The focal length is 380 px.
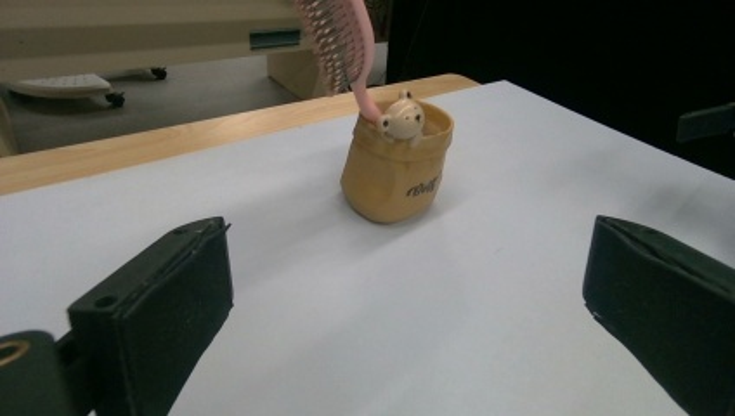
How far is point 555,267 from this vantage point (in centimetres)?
29.3

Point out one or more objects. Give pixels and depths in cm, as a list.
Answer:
- pink hairbrush (340, 40): 21.9 cm
- small tan pouch (394, 169): 27.4 cm

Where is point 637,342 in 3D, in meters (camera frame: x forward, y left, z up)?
(0.076, -0.055, -0.027)

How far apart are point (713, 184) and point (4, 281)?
657 millimetres

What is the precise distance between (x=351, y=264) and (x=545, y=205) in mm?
210

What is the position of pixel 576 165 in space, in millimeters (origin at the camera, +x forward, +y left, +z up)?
(432, -241, 49)

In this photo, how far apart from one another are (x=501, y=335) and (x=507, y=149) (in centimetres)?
26.5

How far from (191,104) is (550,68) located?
147.6cm

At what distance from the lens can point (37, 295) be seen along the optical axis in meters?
0.217

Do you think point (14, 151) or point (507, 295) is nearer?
point (507, 295)

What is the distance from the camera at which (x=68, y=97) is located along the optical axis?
4.921ft

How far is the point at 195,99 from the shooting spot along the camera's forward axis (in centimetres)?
174.3

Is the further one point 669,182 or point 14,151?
point 14,151

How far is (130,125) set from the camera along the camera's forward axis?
149.2 centimetres

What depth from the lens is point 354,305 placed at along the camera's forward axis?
24.1 cm

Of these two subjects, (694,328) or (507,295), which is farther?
(507,295)

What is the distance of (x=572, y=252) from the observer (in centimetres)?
31.1

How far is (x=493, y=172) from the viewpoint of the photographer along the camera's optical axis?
39.9 cm
